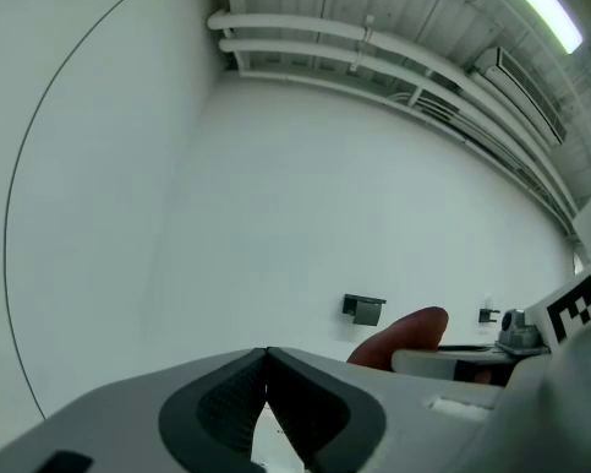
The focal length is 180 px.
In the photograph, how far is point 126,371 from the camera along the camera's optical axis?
553 mm

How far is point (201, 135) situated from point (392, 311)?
156.6 cm

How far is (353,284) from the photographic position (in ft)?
3.067

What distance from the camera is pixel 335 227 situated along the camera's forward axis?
998 mm

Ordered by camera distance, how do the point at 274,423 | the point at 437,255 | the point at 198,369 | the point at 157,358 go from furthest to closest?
the point at 437,255 → the point at 157,358 → the point at 274,423 → the point at 198,369

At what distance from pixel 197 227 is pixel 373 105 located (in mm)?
1576

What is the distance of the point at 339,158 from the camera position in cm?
111.4

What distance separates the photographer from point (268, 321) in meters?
0.835

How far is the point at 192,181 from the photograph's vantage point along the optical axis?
0.957m

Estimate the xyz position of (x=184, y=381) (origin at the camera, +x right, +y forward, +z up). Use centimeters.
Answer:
(-4.3, 5.3, -5.9)

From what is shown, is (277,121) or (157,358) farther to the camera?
(277,121)

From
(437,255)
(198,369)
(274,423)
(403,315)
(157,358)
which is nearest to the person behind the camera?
(198,369)

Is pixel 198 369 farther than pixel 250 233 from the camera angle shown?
No

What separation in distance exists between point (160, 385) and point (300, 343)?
0.915 meters

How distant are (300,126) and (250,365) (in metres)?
1.326

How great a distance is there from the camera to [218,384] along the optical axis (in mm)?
55

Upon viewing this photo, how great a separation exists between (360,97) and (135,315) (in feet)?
6.972

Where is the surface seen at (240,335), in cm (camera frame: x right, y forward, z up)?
(-26.0, 79.9, -48.2)

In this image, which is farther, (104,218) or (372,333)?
(372,333)

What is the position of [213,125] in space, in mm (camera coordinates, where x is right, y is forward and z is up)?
(-522, 1073, 756)

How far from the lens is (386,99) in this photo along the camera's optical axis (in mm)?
1257

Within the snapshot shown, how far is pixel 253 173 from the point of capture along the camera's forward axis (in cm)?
101.6

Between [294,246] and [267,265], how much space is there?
0.166m
